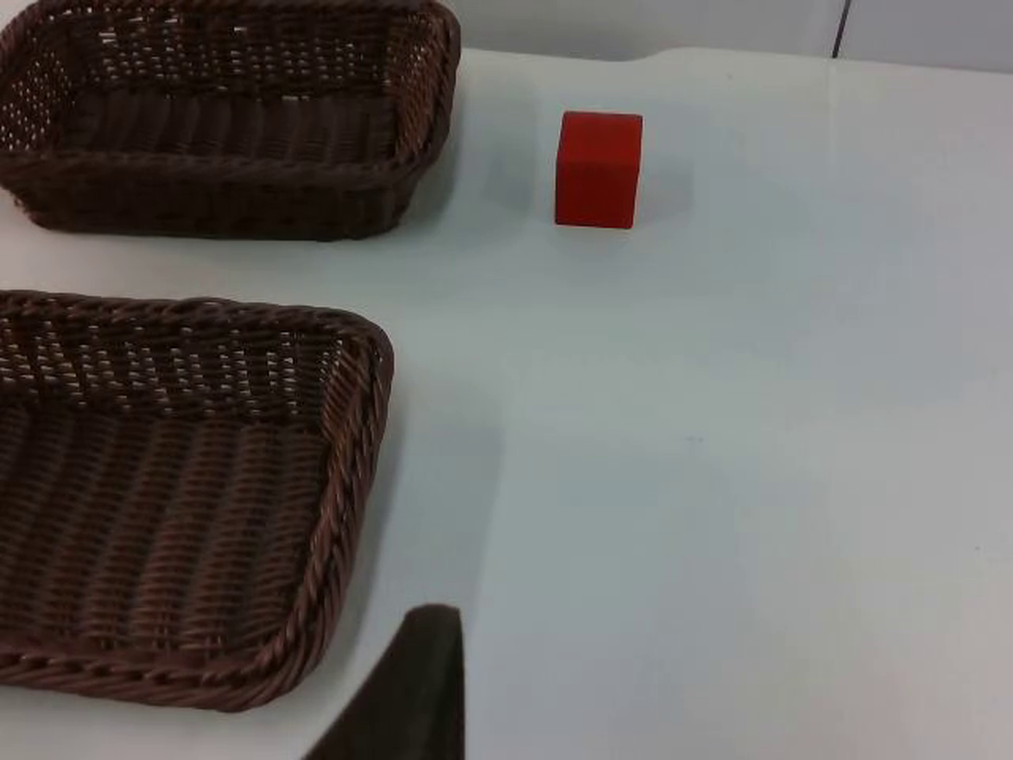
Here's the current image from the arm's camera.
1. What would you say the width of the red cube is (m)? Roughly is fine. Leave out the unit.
0.05
